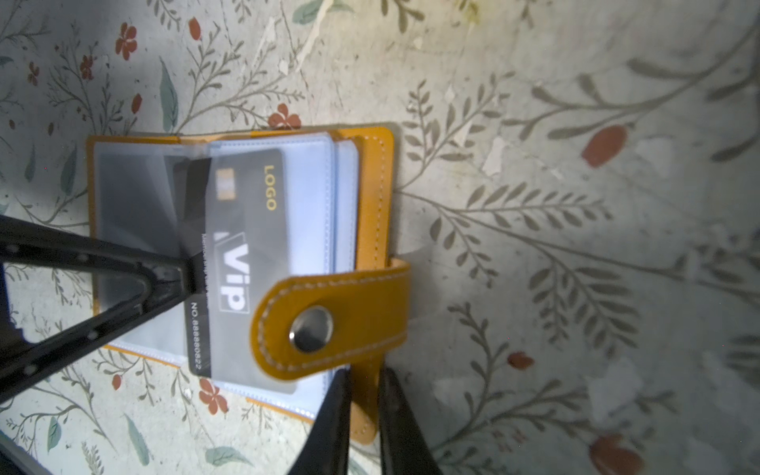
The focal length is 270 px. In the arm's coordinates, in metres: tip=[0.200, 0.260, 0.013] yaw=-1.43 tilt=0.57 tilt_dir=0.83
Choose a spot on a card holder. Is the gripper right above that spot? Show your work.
Card holder: at (372, 197)
Going straight down, the gripper lands at: (365, 382)
Error right in the image ≈ 0.004 m
Error up in the image ≈ 0.062 m
Image right, in the arm's axes = (cos(yaw), sin(yaw)) = (cos(-1.43), sin(-1.43)) = (0.140, -0.990)
Image up, in the arm's axes = (-sin(yaw), cos(yaw)) = (0.990, 0.140)
Move = error right * image right + error up * image up = 0.004 * (0.140, -0.990) + 0.062 * (0.990, 0.140) = (0.062, 0.005) m
Target = tip + move = (0.200, 0.260) + (0.062, 0.005) = (0.262, 0.265) m
Distance to move = sqrt(0.062^2 + 0.005^2) = 0.062 m
Lined up (within 0.02 m)? 0.062 >= 0.02, so no
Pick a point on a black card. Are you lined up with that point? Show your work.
Black card: at (251, 230)
Going straight down, the gripper lands at: (365, 382)
Error right in the image ≈ -0.042 m
Error up in the image ≈ 0.051 m
Image right, in the arm's axes = (cos(yaw), sin(yaw)) = (cos(-1.43), sin(-1.43)) = (0.140, -0.990)
Image up, in the arm's axes = (-sin(yaw), cos(yaw)) = (0.990, 0.140)
Move = error right * image right + error up * image up = -0.042 * (0.140, -0.990) + 0.051 * (0.990, 0.140) = (0.045, 0.049) m
Target = tip + move = (0.200, 0.260) + (0.045, 0.049) = (0.245, 0.309) m
Distance to move = sqrt(0.045^2 + 0.049^2) = 0.067 m
Lined up (within 0.02 m)? 0.067 >= 0.02, so no
